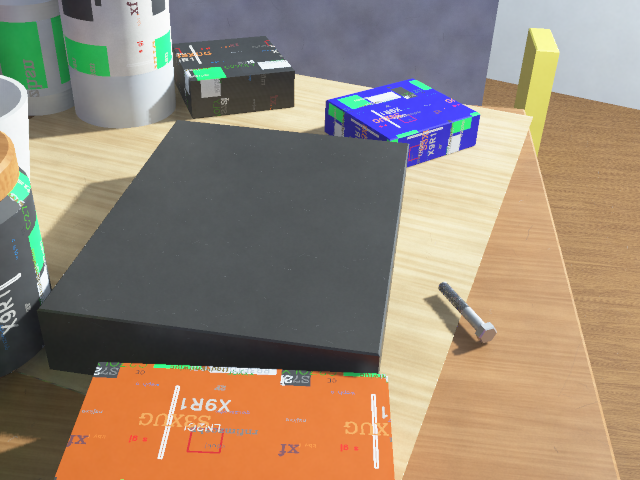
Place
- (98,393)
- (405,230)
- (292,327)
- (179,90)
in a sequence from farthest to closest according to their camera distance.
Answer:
1. (179,90)
2. (405,230)
3. (292,327)
4. (98,393)

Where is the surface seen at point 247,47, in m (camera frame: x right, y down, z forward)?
(-0.059, -0.156, 0.622)

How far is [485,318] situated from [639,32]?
8.804 feet

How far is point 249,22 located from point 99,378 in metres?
0.740

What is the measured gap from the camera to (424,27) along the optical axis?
952mm

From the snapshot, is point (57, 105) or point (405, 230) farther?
point (57, 105)

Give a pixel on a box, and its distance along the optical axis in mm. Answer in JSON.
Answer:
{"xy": [232, 76], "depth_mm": 573}

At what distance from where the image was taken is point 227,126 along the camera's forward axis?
490mm

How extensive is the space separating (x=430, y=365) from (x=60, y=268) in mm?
207

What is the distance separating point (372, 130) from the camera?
0.518m

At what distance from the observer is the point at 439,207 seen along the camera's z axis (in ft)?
1.597

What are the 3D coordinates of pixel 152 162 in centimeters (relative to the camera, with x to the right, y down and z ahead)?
(-9.7, -4.5, 44.8)

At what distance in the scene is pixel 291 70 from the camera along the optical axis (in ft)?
1.923

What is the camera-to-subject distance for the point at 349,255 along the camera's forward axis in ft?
1.235

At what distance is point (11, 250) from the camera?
1.057ft

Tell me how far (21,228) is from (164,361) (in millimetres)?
83

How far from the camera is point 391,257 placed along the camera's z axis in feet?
1.235
